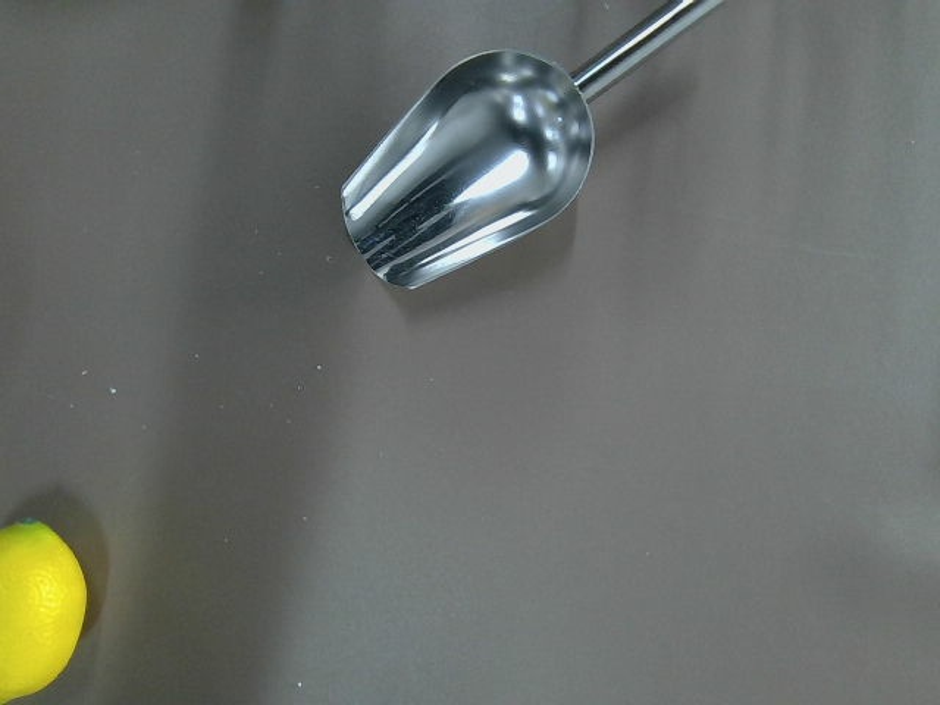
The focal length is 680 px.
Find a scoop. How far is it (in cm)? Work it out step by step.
Position in the image: (470, 162)
Edges: (469, 57), (587, 176)
Apparent size = √((587 - 469)² + (176 - 57)²) = 168 px
True size ≈ 9.0 cm
Distance from the camera = focal length · true size / apparent size = 680 · 9.0 / 168 = 36.4 cm
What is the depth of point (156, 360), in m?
0.391
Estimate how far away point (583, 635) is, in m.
0.393
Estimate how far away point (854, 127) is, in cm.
41.0
